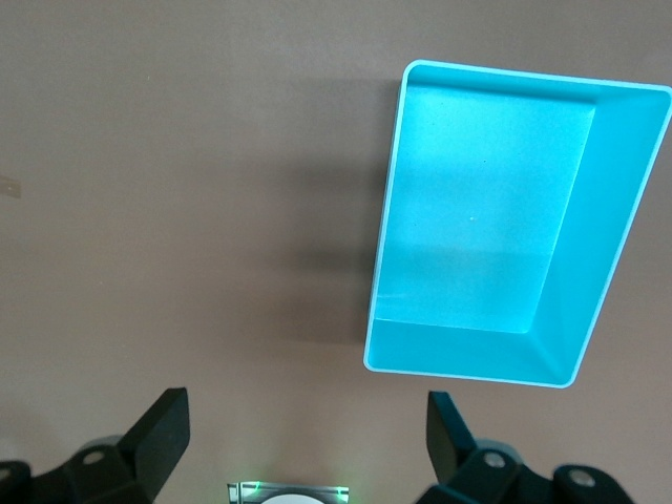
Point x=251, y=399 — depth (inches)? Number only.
23.4
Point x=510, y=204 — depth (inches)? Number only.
19.2
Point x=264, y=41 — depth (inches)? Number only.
17.1
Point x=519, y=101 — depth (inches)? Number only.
17.6
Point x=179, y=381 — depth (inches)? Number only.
23.1
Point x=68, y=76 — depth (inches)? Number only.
17.8
